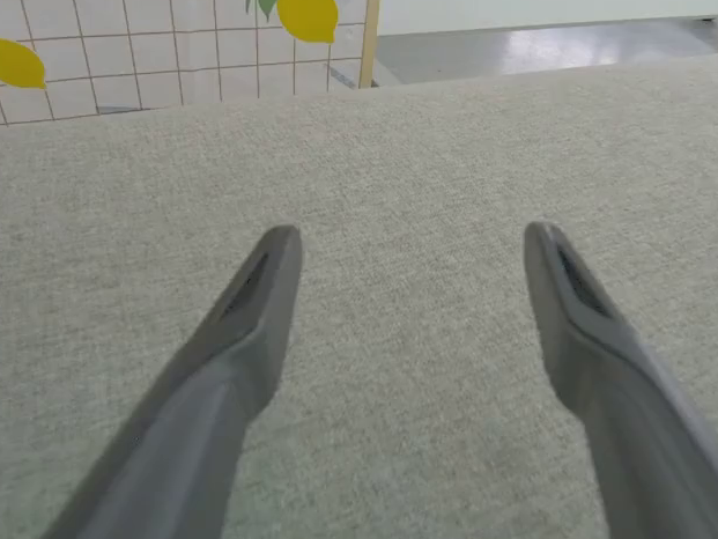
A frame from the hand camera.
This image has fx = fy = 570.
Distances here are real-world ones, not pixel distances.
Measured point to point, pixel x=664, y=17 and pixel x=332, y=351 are 135 cm apart.
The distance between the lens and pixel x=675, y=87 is 29 cm.
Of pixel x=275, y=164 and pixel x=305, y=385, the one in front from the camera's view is pixel x=305, y=385.
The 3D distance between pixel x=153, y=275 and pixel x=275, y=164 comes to 6 cm.
